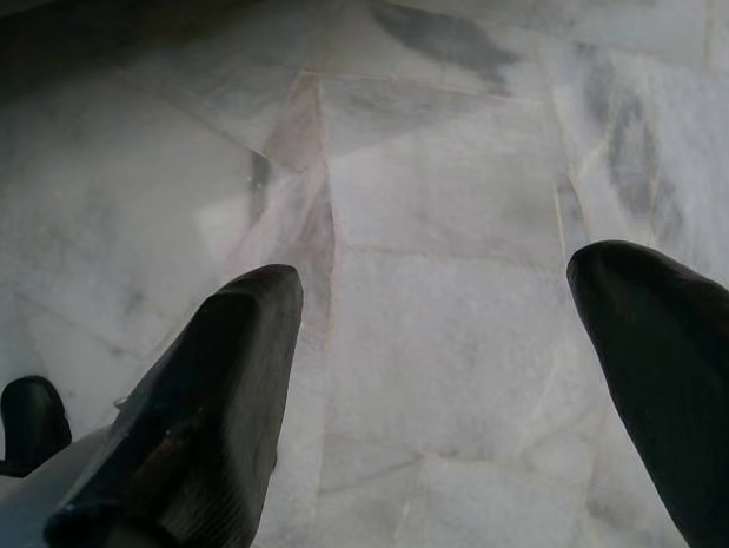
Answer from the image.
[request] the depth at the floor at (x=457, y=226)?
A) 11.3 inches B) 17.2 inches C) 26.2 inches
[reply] C) 26.2 inches
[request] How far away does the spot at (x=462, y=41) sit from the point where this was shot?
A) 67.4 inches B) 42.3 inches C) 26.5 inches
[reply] C) 26.5 inches
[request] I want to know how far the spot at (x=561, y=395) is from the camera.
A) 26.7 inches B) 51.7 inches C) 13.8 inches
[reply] A) 26.7 inches
